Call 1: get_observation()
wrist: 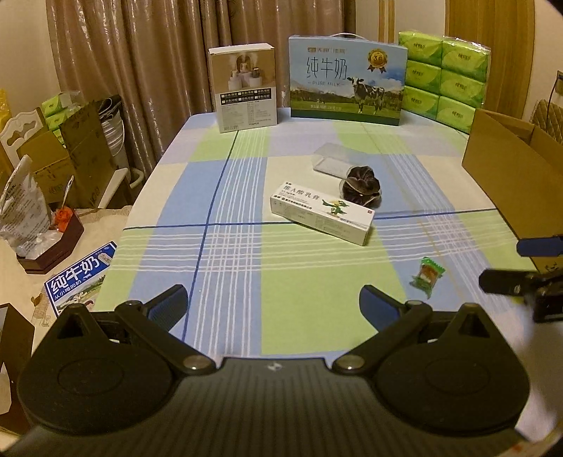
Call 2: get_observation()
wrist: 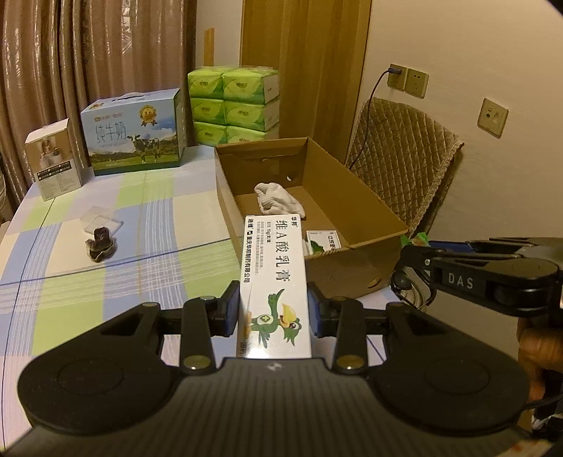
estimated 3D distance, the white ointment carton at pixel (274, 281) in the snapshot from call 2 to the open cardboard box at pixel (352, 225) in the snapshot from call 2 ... 356 mm
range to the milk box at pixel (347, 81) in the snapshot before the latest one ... 516 mm
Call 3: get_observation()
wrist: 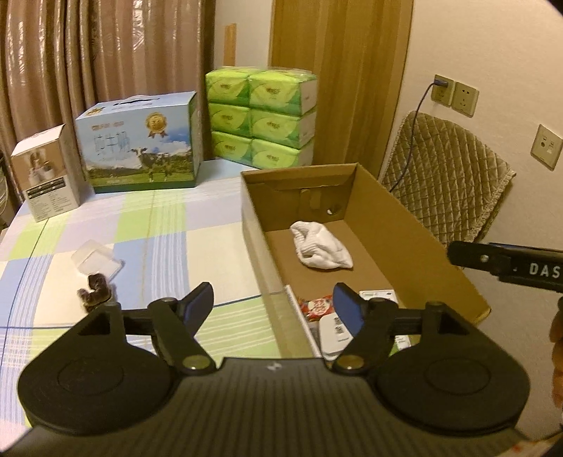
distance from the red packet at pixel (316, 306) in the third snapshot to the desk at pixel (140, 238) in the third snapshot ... 333 mm
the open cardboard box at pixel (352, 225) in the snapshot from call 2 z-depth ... 469 mm
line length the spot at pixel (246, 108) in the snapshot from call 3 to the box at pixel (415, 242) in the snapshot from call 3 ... 464 mm
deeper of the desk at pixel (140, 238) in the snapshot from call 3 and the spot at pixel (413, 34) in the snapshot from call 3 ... the spot at pixel (413, 34) in the snapshot from call 3
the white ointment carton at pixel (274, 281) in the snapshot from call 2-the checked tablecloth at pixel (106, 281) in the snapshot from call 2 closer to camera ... the white ointment carton
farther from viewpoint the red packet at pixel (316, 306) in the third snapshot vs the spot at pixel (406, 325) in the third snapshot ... the red packet at pixel (316, 306) in the third snapshot
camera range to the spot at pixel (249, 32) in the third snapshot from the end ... 1095 mm
